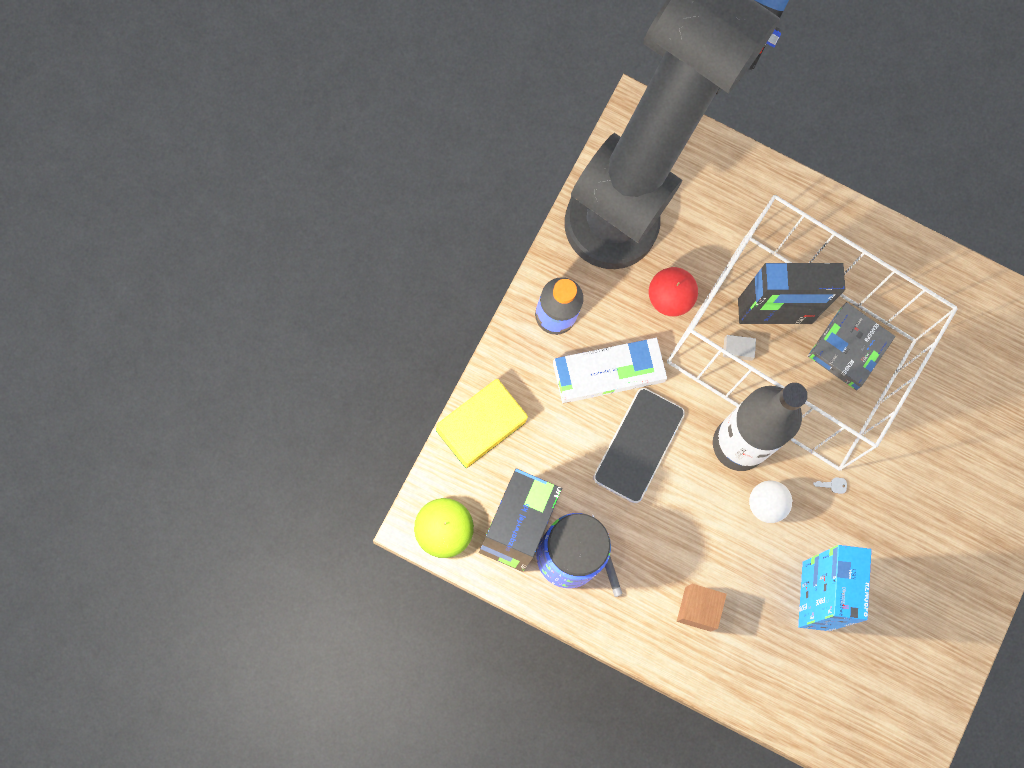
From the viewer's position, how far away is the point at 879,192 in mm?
3036

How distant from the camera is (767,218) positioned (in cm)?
227.3

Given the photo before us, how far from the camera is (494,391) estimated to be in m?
2.144

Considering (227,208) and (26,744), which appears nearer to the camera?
(26,744)

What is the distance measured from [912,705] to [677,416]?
19.36 inches

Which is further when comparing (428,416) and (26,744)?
(428,416)

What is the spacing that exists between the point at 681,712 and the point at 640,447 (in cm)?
78.7

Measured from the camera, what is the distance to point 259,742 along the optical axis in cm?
271.8

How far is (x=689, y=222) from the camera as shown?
2.263 metres

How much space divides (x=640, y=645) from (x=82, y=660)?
1.088 metres

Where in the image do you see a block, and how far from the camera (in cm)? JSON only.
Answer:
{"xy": [701, 607], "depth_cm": 209.2}

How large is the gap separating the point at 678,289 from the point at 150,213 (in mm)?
1164

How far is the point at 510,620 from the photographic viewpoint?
279.8 centimetres

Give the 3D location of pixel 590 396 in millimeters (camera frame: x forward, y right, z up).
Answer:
(2183, 106, -17)

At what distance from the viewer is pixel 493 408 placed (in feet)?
7.015

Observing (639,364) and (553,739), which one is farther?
(553,739)

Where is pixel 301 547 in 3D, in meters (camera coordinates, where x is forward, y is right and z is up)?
(2.798, -0.366, -0.284)

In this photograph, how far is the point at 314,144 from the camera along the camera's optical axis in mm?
2969
